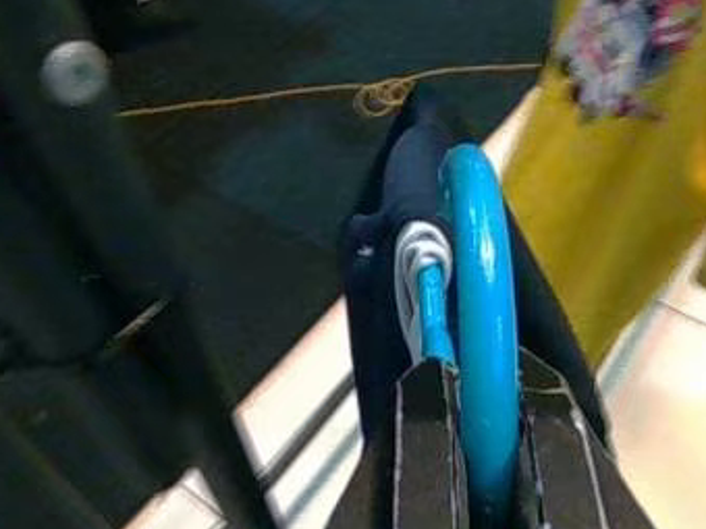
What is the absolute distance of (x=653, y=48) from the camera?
615mm

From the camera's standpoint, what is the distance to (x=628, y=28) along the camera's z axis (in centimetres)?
63.3

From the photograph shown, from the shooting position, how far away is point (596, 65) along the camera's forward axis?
2.197 feet

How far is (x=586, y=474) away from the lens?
8.0 centimetres

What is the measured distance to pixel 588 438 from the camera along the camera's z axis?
8.4cm

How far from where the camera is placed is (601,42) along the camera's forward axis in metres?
0.662

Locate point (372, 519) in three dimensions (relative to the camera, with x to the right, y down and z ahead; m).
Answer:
(0.002, 0.023, 0.077)

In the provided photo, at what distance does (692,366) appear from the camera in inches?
42.49

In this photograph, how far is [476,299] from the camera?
10.0 cm

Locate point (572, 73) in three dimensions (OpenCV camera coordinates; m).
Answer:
(0.188, -0.164, 0.702)

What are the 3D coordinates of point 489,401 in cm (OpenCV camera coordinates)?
(1.4, 1.4, 8.6)

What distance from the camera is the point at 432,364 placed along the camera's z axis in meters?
0.092
